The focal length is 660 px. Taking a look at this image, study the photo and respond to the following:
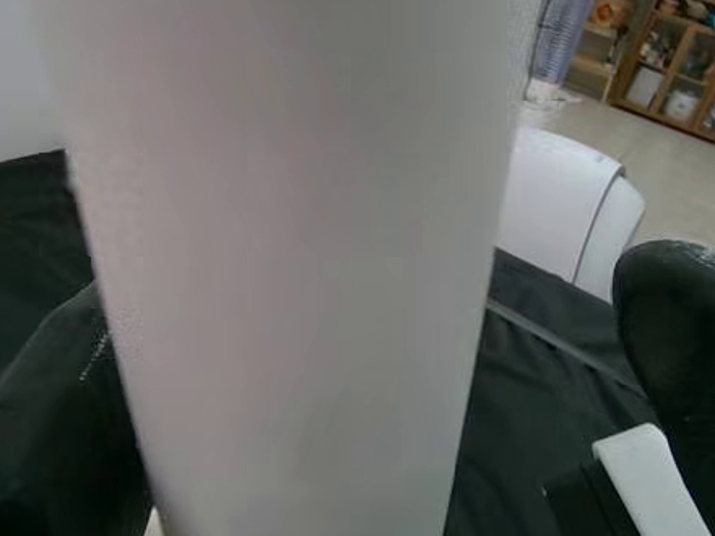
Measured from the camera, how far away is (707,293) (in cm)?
7.7

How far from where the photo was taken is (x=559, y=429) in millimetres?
470

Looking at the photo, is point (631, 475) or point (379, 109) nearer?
point (379, 109)

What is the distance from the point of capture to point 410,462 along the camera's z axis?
0.222ft

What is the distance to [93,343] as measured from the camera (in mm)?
67

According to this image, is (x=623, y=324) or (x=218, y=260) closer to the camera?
(x=218, y=260)

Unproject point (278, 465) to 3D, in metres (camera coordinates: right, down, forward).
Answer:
(-0.007, 0.019, 0.062)

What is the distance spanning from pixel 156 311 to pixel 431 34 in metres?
0.033

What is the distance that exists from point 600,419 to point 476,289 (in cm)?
47.3

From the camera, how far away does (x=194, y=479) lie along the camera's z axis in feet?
0.216

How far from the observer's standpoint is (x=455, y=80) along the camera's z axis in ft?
0.166

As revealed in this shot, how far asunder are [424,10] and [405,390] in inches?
1.34

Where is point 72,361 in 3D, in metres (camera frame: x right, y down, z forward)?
(-0.028, 0.009, 0.065)

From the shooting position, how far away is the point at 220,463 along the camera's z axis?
6.3 cm

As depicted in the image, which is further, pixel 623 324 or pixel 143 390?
pixel 623 324

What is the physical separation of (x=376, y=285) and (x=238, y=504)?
28 millimetres

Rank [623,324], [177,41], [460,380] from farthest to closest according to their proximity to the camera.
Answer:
[623,324], [460,380], [177,41]

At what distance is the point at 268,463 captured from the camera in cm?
6.2

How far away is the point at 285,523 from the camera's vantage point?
0.067m

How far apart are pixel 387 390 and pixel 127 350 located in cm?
2.5

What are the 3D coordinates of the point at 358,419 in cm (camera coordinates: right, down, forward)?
(0.0, 1.4, 6.1)

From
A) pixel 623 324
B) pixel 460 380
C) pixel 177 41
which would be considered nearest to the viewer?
pixel 177 41

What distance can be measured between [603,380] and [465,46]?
1.733 ft
